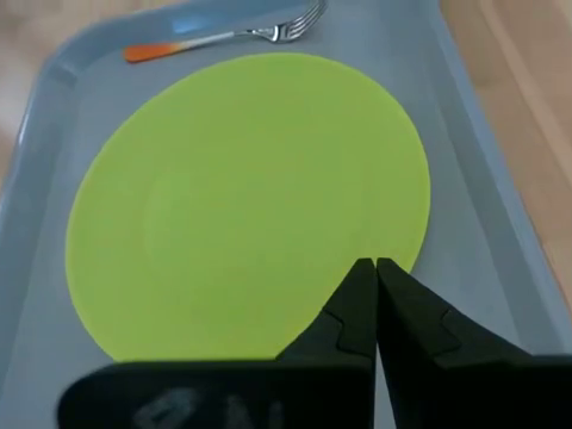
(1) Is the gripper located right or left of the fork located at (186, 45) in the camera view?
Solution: right
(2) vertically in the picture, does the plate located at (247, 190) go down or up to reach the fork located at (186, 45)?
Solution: up
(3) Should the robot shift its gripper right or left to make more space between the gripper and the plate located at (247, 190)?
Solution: right
